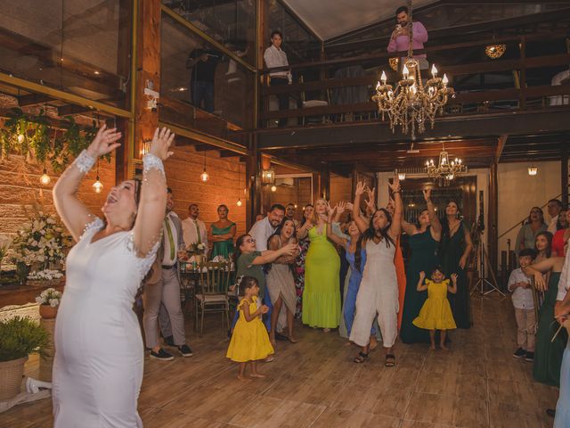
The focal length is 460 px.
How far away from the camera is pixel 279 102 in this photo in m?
9.16

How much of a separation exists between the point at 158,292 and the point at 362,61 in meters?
5.21

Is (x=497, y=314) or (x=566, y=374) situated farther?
(x=497, y=314)

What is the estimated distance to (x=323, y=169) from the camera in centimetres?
1173

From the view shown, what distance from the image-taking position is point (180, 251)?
17.7 feet

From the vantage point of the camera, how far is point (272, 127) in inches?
332

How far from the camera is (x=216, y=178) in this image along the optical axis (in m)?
10.3

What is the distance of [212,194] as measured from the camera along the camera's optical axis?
10.1 meters

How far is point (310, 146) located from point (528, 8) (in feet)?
21.0

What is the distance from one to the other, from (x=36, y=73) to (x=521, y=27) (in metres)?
10.1

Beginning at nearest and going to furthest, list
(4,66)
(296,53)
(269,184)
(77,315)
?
(77,315) < (4,66) < (269,184) < (296,53)

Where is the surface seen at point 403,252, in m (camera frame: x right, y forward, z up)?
(2.23, 8.61, -0.73)

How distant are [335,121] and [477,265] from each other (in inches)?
216

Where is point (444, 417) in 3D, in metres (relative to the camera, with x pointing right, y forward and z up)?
(1.23, 3.52, -1.56)

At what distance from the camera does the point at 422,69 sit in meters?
7.34

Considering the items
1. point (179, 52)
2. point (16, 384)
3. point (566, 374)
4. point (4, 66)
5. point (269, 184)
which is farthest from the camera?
point (269, 184)

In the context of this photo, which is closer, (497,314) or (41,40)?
(41,40)

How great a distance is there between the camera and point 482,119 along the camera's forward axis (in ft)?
22.9

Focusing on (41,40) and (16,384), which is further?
(41,40)

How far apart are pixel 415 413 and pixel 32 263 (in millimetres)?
3995

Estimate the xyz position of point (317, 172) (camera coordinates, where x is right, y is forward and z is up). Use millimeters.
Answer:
(824, 11648, 1050)

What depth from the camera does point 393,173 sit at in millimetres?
13172

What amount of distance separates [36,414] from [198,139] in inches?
184
